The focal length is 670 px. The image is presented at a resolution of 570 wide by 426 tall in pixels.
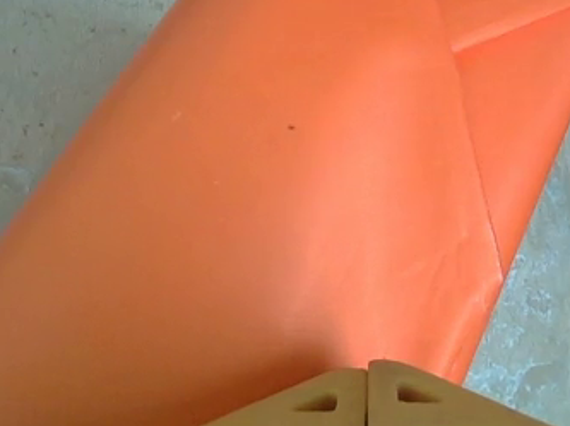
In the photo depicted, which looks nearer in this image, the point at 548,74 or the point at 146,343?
the point at 146,343

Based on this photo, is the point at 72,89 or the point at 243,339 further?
the point at 72,89

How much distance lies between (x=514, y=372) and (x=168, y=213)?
24.9 cm

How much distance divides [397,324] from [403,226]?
14 mm

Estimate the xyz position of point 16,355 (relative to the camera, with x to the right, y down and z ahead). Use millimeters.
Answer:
(-31, 16, 84)

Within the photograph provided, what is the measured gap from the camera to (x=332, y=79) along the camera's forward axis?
0.098 meters

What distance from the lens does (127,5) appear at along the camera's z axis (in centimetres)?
24.3

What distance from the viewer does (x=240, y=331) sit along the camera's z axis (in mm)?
91

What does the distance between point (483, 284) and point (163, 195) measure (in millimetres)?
51

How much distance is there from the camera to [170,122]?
3.58 inches

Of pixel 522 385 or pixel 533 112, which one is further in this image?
pixel 522 385

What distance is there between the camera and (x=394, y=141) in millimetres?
101

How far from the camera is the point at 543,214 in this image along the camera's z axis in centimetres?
31.2

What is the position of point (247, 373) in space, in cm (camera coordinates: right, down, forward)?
(-0.5, 2.1, 9.1)

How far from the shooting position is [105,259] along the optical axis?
0.087m

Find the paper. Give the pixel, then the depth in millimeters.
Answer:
(334, 137), 97 millimeters

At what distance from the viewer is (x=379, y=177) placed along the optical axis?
0.100 meters

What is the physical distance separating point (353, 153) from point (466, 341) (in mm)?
34
